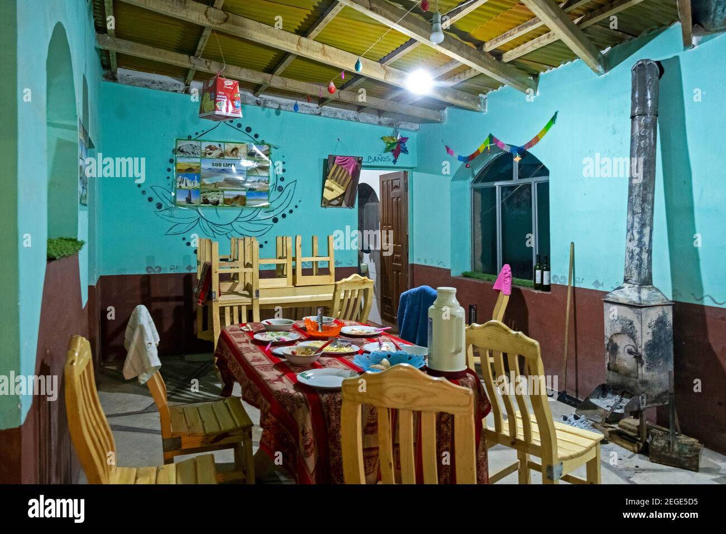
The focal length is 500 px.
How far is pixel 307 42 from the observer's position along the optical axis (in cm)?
429

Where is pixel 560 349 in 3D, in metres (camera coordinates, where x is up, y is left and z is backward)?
(-0.72, -1.72, -4.35)

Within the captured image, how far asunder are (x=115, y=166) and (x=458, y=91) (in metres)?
3.71

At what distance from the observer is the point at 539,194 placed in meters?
4.87

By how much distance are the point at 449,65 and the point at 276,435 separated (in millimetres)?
3885

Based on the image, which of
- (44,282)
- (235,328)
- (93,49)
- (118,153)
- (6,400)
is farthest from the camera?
(118,153)

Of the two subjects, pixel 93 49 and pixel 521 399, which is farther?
pixel 93 49

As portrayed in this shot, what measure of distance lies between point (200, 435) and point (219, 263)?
2116 mm

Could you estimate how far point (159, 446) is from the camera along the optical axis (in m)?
3.20

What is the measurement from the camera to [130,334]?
2.25 m

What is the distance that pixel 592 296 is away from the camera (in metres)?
4.02

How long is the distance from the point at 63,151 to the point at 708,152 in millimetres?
4115

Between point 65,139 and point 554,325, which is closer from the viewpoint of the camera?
point 65,139

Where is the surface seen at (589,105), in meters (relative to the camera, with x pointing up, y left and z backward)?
(1.32, -1.85, -4.07)

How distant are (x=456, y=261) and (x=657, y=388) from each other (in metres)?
2.91

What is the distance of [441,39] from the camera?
10.9 ft

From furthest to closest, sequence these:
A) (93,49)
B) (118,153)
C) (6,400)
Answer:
(118,153) > (93,49) > (6,400)

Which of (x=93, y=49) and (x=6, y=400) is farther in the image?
(x=93, y=49)

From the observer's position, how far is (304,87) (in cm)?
547

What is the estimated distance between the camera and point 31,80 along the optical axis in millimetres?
1673

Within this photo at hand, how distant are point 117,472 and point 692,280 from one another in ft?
11.5

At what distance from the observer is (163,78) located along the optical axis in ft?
17.8

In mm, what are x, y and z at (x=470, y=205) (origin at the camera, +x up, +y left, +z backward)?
(712, -1240, -5754)
